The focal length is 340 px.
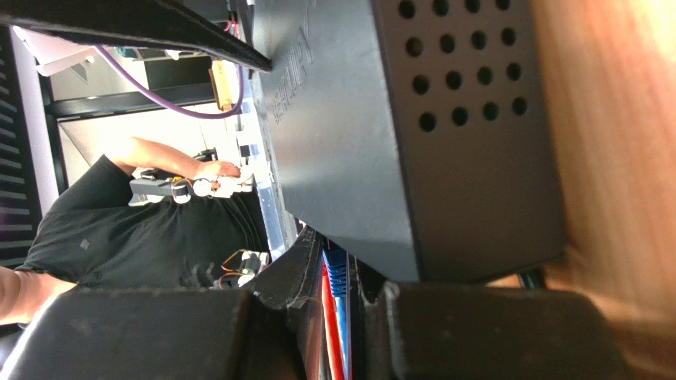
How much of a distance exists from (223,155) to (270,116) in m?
0.93

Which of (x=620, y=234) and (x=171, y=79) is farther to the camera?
(x=171, y=79)

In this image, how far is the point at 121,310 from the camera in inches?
1.28

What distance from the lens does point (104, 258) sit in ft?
2.99

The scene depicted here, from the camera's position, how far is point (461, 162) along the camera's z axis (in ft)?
0.15

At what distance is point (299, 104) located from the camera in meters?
0.10

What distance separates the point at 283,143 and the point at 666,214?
129mm

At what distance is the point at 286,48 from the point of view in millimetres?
106

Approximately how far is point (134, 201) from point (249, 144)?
0.47 meters

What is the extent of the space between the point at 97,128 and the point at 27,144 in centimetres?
53.6

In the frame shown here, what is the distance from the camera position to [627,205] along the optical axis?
0.04 metres

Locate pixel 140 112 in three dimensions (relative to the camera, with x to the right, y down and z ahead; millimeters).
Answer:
(-1900, -753, 3329)

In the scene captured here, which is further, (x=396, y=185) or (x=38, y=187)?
(x=38, y=187)

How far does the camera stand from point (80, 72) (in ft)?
10.40

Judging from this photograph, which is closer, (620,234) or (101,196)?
(620,234)

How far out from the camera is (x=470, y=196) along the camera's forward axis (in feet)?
0.16

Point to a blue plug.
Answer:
[334,273]

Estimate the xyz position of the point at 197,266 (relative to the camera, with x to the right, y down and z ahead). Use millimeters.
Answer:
(-372, 211, 925)

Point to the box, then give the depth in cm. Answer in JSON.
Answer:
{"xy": [396, 134], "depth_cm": 4.6}

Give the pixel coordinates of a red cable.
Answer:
[328,332]
